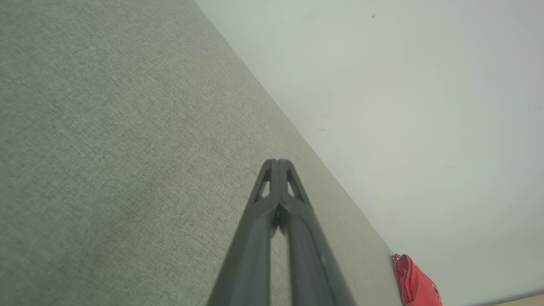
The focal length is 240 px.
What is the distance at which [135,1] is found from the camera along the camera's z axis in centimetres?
26.4

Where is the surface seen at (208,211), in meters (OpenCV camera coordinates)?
(-0.054, 0.049, 0.199)

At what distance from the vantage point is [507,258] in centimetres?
91.6

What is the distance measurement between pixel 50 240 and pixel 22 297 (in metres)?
0.03

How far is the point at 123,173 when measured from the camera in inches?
6.30

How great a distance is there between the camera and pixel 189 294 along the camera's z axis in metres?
0.16

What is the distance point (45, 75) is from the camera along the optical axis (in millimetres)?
147

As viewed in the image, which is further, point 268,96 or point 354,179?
point 354,179

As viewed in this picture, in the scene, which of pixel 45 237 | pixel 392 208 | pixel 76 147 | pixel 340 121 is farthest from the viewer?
pixel 392 208

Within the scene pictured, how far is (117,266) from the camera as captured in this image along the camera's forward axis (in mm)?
135

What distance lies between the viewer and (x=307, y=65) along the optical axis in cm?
61.1

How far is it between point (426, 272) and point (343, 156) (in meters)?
0.73

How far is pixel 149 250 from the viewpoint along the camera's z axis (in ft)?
0.50

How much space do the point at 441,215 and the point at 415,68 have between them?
0.56 m

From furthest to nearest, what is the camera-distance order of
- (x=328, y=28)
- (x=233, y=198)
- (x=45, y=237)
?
(x=328, y=28) > (x=233, y=198) > (x=45, y=237)

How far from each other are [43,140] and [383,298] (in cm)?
52.6

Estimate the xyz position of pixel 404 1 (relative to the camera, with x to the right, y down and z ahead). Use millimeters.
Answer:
(295, -338, 522)

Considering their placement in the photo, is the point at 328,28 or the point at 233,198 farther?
the point at 328,28

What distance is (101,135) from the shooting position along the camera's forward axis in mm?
159

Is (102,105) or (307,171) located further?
(307,171)

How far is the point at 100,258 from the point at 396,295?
586 mm

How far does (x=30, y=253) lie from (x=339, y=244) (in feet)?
1.18

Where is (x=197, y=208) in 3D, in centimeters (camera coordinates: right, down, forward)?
(-6.1, 4.6, 19.3)
